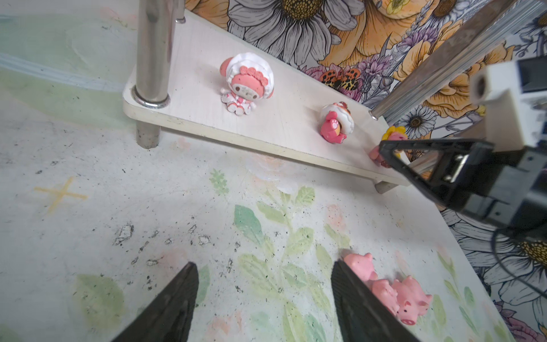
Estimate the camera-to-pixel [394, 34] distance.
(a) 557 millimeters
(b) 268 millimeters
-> a
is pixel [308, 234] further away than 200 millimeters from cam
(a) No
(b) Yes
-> b
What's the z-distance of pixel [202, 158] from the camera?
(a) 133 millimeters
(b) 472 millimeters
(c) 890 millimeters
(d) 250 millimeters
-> d
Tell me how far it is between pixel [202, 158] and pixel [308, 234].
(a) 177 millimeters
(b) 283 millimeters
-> a
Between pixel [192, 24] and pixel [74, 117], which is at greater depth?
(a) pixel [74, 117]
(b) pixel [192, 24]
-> b
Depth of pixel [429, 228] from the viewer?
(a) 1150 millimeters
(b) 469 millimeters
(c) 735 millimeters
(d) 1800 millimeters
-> b
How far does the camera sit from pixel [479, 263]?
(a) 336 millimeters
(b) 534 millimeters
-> b
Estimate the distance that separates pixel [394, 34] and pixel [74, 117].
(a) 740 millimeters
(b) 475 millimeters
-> a
